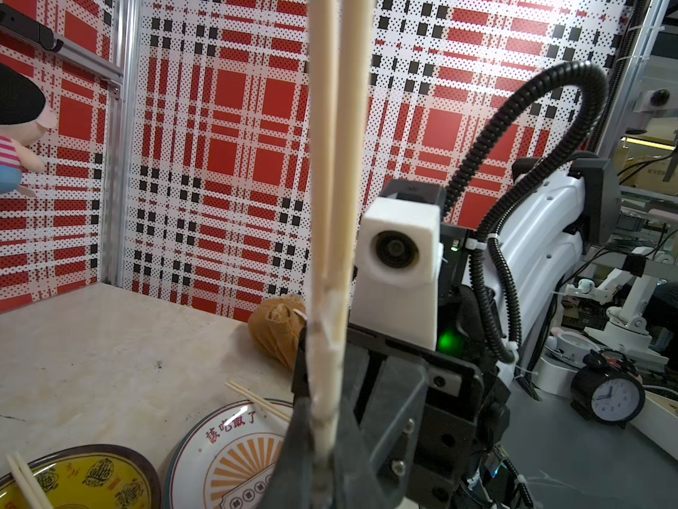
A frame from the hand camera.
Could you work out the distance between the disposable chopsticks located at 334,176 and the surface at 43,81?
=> Roughly 0.739 metres
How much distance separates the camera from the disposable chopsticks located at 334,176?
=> Roughly 0.050 metres
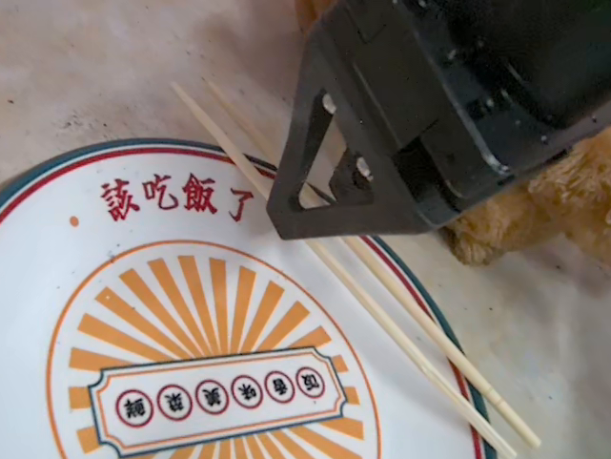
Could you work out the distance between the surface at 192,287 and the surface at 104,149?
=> Roughly 0.061 metres
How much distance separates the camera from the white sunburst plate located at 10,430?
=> Roughly 0.175 metres
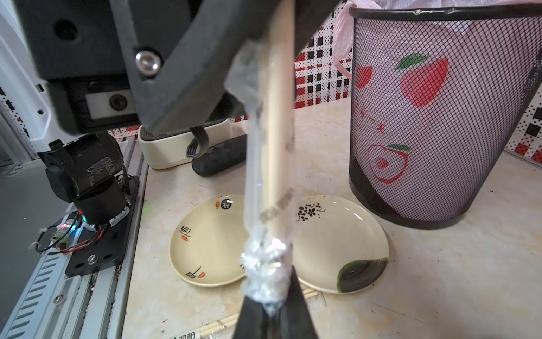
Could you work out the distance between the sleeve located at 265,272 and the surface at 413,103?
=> Roughly 0.272 metres
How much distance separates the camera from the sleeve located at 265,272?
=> Roughly 0.071 metres
